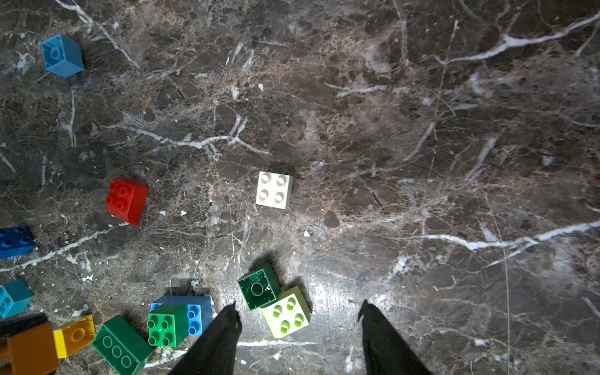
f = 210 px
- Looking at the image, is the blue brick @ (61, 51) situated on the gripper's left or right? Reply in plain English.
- Left!
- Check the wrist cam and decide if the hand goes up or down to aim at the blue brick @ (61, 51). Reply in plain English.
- Move the hand up.
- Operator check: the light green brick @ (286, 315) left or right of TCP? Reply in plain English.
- Hmm, left.
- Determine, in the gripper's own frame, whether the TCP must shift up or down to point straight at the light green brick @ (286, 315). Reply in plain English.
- Go down.
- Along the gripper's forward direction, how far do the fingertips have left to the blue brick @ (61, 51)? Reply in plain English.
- The blue brick @ (61, 51): 9.3 in.
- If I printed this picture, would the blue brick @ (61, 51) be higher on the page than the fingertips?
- Yes.
